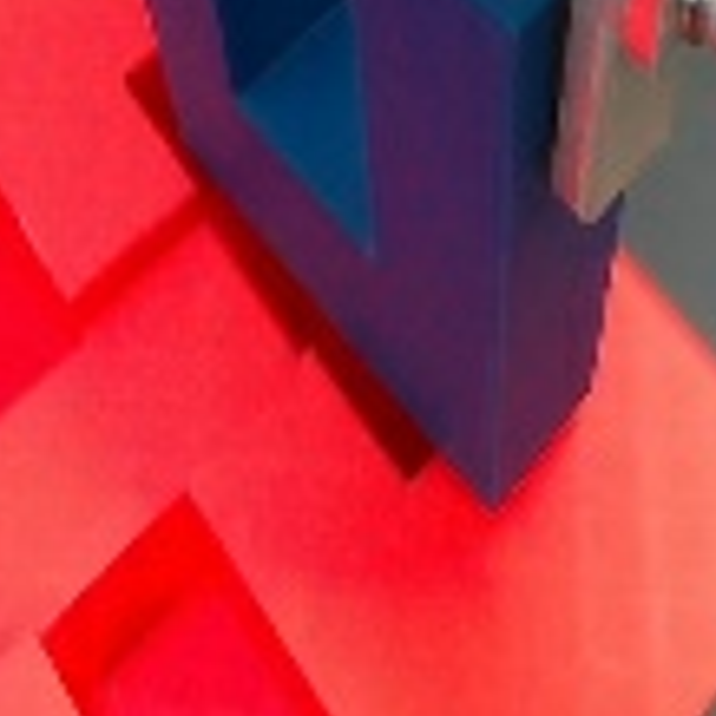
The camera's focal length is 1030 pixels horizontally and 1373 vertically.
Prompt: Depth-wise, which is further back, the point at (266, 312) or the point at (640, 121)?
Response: The point at (266, 312)

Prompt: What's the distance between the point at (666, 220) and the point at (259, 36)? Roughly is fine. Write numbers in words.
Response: One hundred forty-four millimetres

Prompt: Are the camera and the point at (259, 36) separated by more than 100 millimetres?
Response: Yes

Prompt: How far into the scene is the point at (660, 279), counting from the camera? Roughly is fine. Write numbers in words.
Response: Two hundred eighty-seven millimetres

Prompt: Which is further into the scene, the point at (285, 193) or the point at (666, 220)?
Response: The point at (666, 220)

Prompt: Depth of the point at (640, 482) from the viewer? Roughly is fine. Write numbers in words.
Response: Two hundred nine millimetres

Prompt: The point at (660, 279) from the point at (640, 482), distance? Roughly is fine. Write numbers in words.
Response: Ninety-one millimetres

